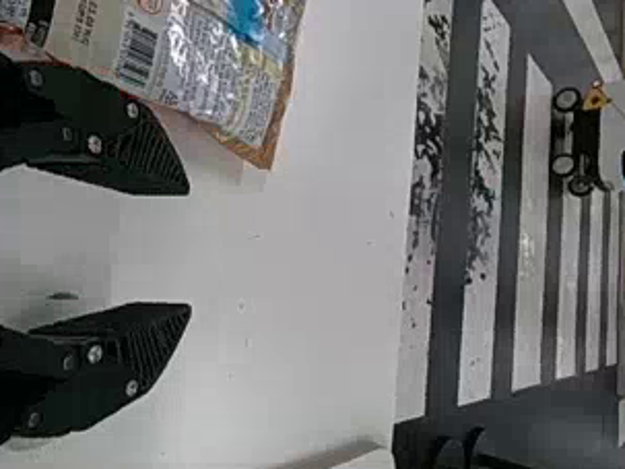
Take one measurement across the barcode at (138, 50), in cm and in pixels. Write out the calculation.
Actual size ≈ 3.0 cm
Endpoints: (132, 84), (143, 27)
Apparent size = √((143 - 132)² + (84 - 27)²) = 58 px
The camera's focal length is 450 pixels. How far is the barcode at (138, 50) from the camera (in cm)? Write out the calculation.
Distance = focal length · actual size / apparent size = 450 · 3.0 / 58 = 23.3 cm
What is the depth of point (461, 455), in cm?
217.3
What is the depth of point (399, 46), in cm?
51.5
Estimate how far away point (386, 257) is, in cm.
49.2
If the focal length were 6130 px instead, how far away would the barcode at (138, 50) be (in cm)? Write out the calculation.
Distance = focal length · actual size / apparent size = 6130 · 3.0 / 58 = 317.1 cm
